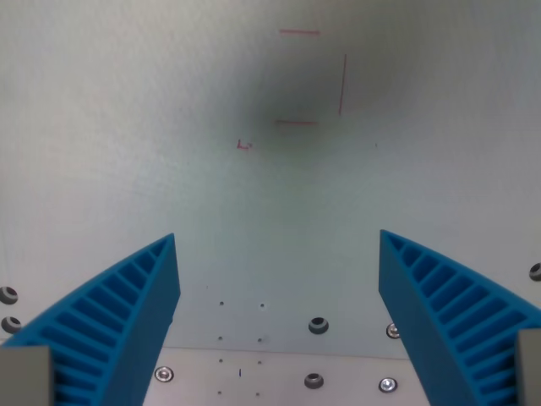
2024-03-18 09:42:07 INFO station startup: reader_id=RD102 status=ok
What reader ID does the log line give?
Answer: RD102
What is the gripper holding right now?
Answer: Nothing
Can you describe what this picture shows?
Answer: Two blue ribbed gripper fingers are seen over a pale, shiny flat surface with a few red marks, small holes and bolts.
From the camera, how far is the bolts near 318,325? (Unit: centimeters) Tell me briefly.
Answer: 47.1 cm.
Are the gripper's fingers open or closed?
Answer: Open
